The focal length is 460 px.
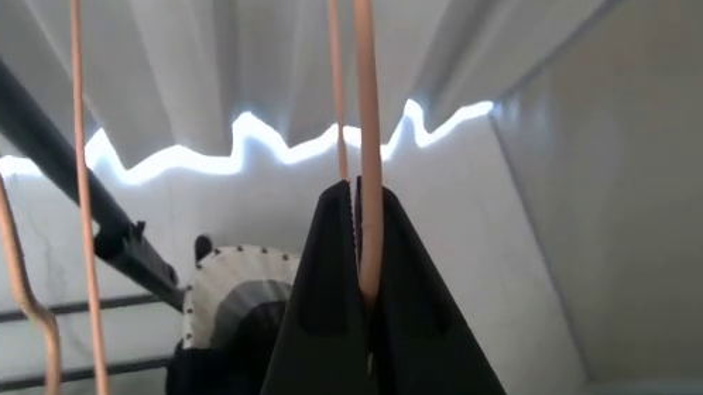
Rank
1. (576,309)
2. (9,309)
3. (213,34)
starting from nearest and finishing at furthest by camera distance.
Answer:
(213,34) → (9,309) → (576,309)

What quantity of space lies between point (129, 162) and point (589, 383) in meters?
1.253

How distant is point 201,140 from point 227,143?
62mm

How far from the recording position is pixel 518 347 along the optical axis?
45.71 inches

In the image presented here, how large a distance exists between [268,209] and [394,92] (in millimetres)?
413

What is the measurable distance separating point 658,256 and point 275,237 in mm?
824

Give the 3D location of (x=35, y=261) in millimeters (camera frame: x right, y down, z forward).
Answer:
(-719, 146, 976)

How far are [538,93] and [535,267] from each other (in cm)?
45.2

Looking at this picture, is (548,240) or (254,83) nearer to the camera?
(254,83)

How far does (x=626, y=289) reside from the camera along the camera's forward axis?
1.051 meters

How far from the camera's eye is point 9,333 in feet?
3.019

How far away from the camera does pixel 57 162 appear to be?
0.241 m

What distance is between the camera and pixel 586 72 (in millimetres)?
1084

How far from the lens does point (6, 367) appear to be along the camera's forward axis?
90.0 centimetres

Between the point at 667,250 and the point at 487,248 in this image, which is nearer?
the point at 667,250

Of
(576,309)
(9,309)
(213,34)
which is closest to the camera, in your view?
(213,34)

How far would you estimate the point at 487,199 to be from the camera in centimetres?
127.5

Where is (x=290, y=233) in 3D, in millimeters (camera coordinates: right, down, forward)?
(-156, 89, 1127)

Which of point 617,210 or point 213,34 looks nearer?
point 213,34

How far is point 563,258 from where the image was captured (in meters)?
1.201

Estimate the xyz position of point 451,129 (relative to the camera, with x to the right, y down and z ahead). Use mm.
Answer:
(273, -192, 1311)

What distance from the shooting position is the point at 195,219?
1082 millimetres

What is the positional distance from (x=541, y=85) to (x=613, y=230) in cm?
40.1
